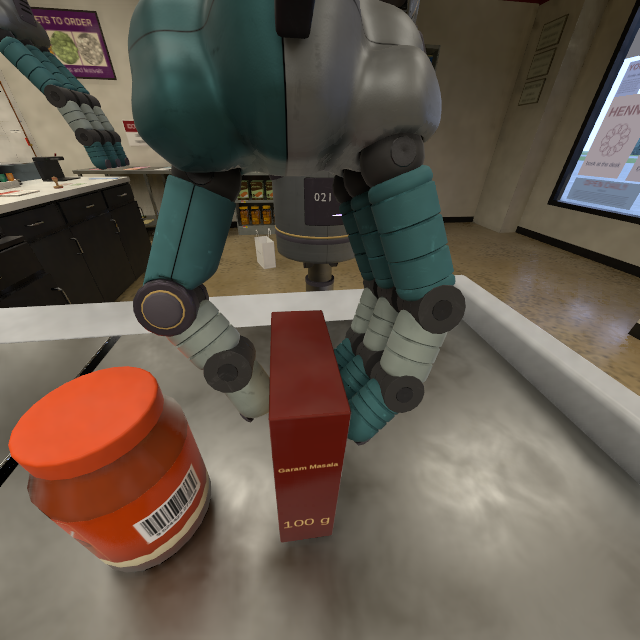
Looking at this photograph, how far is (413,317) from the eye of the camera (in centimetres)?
15.2

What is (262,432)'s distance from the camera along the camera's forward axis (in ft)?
1.081

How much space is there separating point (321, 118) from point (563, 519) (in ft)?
1.265

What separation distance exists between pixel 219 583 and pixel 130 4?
17.177ft

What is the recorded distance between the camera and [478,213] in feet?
16.148

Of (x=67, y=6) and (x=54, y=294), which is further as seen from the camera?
(x=67, y=6)

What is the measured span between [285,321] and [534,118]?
17.810ft

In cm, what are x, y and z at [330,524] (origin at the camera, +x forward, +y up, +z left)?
(21.8, -16.6, -0.9)

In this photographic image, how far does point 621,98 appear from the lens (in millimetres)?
3070

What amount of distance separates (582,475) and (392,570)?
0.776 ft

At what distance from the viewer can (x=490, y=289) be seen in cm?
269.0

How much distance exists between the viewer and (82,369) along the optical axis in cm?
41.3

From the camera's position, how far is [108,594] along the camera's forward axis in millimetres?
210

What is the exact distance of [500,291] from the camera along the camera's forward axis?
265.5cm

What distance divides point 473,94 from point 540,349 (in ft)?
17.558

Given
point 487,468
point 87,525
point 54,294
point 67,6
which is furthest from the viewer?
point 67,6

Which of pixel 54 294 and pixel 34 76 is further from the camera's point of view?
pixel 54 294

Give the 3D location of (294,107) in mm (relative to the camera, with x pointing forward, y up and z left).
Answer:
(103, 81, 10)

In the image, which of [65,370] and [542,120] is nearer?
[65,370]

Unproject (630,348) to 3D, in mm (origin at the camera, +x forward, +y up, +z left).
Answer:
(1918, -203, -2216)

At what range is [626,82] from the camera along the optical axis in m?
3.018

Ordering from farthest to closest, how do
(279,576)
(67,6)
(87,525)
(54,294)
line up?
1. (67,6)
2. (54,294)
3. (279,576)
4. (87,525)

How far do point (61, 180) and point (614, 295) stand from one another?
17.063 feet
